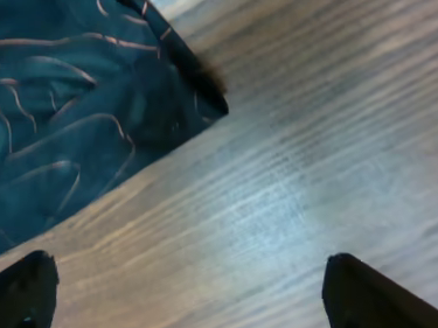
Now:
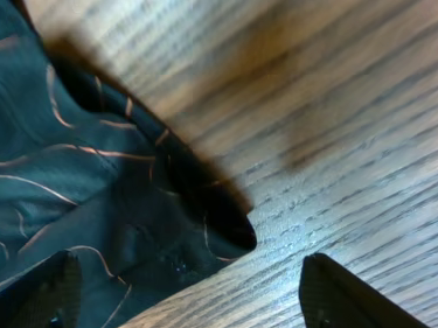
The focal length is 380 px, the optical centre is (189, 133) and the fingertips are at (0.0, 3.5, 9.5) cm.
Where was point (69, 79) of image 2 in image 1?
out of view
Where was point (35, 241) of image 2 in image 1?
[64, 111]
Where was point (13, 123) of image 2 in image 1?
[64, 10]
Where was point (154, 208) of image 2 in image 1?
[159, 85]
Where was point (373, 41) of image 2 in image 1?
out of view
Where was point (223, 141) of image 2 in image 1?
[209, 39]
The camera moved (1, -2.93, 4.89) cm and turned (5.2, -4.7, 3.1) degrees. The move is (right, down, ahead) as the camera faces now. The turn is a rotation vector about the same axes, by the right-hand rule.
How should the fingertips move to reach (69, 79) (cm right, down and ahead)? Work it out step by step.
Same point in image 1: out of view, so can't triangulate
Estimated depth ≈ 11.1 cm
Right of the camera = (x - centre x) · depth / focal length = (69 - 189) · 11.1 / 380 = -3.5 cm
Down from the camera = (y - centre y) · depth / focal length = (79 - 133) · 11.1 / 380 = -1.6 cm
From the fingertips = (right, down, depth) - fingertips = (-3.5, -1.6, 11.1) - (0.0, 3.5, 9.5) = (-3.5, -5.1, 1.6) cm
Would closing now pinch that exact spot? no
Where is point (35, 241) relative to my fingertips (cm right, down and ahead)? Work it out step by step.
Same point in image 1: (64, 111)
Lens distortion: small
With the camera's turn undone = (64, 111) rotated by (-5.2, 4.7, -3.1) degrees = (98, 151)
Shift in y = 151 - 241 = -90 px
Pixels from centre = 151 - 133 = 18 px
Depth = (focal length · move down - pixels from centre · move ahead) / shift = (380 · (-2.93) - 18 · 4.89) / (-90) = (-1113.4 - 88.02) / (-90) = -1201.42 / (-90) = 13.3 cm
Right of the camera = (x - centre x) · depth / focal length = (35 - 189) · 13.3 / 380 = -5.4 cm
Down from the camera = (y - centre y) · depth / focal length = (241 - 133) · 13.3 / 380 = 3.8 cm
From the fingertips = (right, down, depth) - fingertips = (-5.4, 3.8, 13.3) - (0.0, 3.5, 9.5) = (-5.4, 0.3, 3.8) cm
Would closing now pinch that exact spot? no
